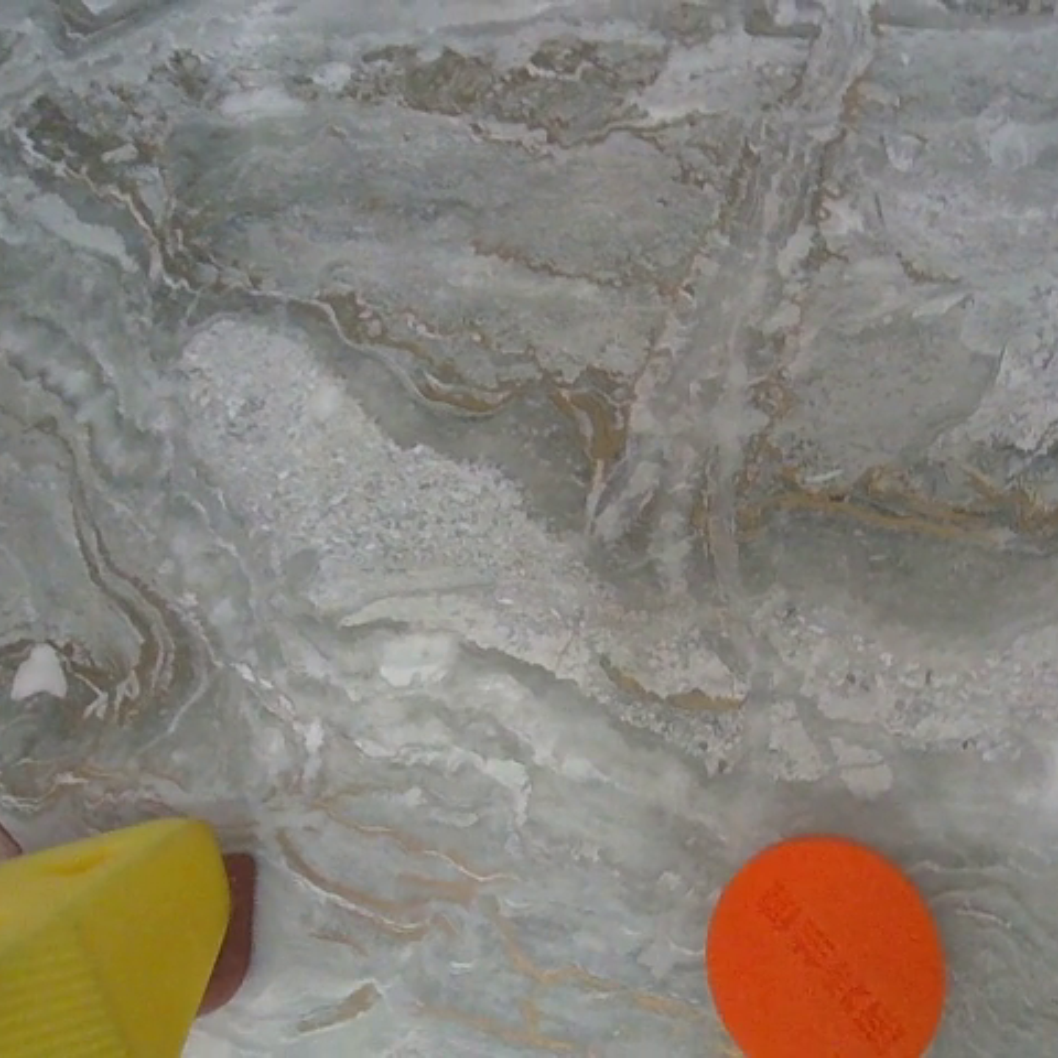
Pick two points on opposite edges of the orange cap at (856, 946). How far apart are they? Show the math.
Actual size ≈ 5.0 cm
Edge pixels: (708, 946), (940, 946)
Size in pixels = 940 − 708 = 232 px
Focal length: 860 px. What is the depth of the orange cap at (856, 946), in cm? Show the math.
Distance = focal length × actual size ÷ size in pixels = 860 × 5.0 ÷ 232 = 18.5 cm
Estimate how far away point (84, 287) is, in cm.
32.0
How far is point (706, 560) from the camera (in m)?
0.233
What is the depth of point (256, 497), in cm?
27.4
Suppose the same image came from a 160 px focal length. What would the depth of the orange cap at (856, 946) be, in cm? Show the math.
Distance = focal length × actual size ÷ size in pixels = 160 × 5.0 ÷ 232 = 3.4 cm
